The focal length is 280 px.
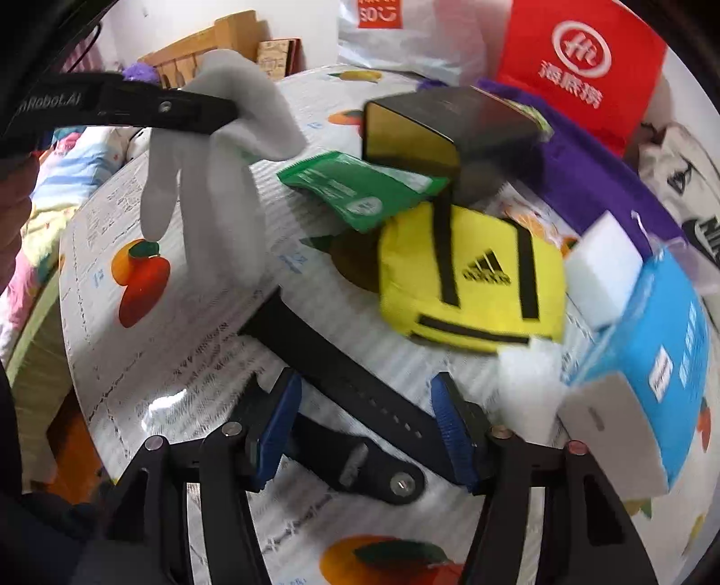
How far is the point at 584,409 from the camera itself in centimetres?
9.4

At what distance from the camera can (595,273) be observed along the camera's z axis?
0.121 metres

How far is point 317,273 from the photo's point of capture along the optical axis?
14.6cm

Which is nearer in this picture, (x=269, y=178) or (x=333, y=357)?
(x=333, y=357)

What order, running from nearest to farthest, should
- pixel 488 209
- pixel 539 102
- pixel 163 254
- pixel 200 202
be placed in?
pixel 200 202, pixel 163 254, pixel 488 209, pixel 539 102

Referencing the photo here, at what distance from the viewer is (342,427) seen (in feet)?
0.368

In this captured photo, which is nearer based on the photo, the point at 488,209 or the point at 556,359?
the point at 556,359

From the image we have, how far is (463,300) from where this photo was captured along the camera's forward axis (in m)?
0.122

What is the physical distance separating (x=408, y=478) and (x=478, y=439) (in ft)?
0.158

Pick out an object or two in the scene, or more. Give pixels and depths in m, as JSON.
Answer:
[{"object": "black strap", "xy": [342, 374], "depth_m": 0.122}]

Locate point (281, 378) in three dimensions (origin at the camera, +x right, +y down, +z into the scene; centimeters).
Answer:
(-3.3, 2.8, 10.1)

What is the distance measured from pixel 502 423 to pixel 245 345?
0.130m

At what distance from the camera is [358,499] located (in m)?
0.098

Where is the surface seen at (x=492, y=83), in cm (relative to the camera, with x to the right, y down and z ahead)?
(16.9, -29.6, 24.9)

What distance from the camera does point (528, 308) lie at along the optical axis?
4.83 inches

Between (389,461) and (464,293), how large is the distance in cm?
8.3

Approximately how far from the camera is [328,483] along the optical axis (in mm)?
100

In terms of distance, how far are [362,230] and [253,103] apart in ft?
0.254
